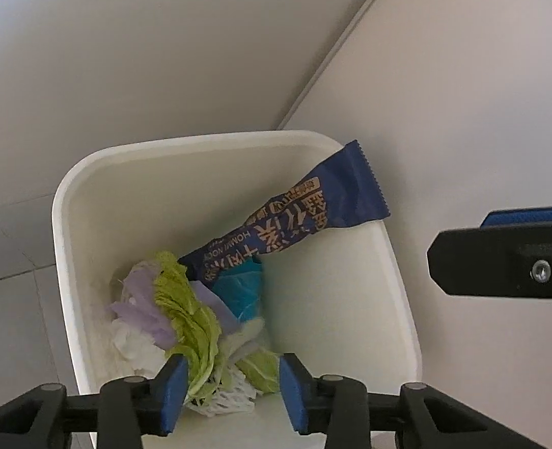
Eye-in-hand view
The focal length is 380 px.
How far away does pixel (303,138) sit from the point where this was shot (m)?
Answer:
0.250 meters
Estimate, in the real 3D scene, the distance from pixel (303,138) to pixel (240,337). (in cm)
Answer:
16.5 centimeters
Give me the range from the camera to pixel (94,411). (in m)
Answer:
0.073 meters
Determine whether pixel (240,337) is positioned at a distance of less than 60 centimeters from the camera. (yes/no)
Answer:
yes
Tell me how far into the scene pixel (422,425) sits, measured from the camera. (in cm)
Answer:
6.8 centimeters
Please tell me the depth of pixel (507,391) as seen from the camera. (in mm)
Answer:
177 millimeters
